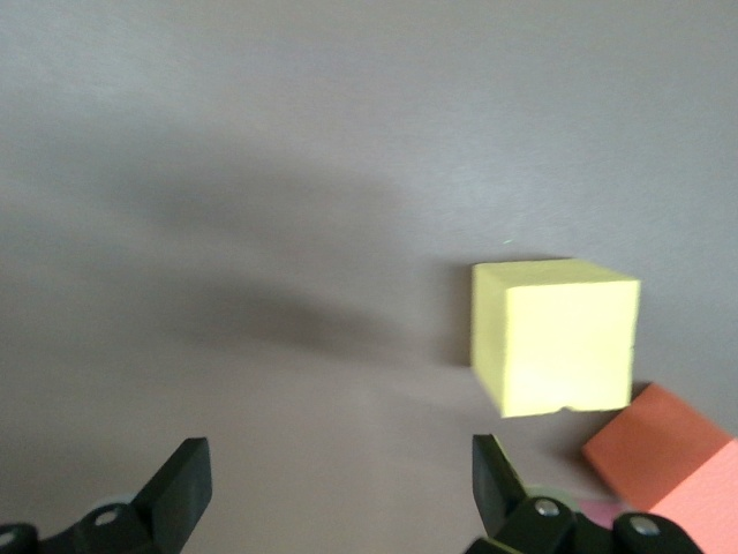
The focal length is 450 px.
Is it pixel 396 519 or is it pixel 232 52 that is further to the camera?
pixel 396 519

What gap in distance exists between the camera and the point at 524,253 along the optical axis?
24.9 centimetres

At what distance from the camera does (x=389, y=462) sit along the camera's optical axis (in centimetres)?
27.3

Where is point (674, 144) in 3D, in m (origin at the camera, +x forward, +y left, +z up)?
(0.237, -0.162, 0.072)

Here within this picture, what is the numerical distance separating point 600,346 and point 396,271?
4.26 inches

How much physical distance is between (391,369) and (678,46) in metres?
0.229

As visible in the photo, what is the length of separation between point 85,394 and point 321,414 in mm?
140

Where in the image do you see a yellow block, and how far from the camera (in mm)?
(556, 336), 201 mm

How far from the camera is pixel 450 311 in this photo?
25.5cm

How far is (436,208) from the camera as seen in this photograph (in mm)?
243

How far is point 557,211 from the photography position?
244 mm

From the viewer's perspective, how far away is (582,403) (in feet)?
0.684

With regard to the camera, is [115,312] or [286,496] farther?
[286,496]

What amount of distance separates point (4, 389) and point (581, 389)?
0.320m

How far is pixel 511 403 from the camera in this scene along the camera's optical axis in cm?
20.7

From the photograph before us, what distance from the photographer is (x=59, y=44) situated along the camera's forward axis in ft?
0.740

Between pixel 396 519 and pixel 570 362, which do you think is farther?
pixel 396 519

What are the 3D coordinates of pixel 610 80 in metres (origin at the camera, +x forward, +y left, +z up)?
(0.231, -0.125, 0.104)
